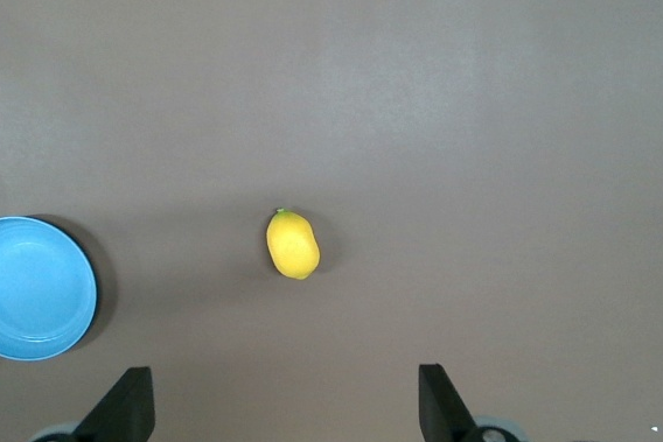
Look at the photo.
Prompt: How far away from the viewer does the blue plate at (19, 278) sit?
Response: about 61.0 centimetres

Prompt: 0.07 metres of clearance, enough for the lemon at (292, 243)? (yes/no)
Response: yes

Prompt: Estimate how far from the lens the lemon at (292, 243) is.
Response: about 55.0 centimetres

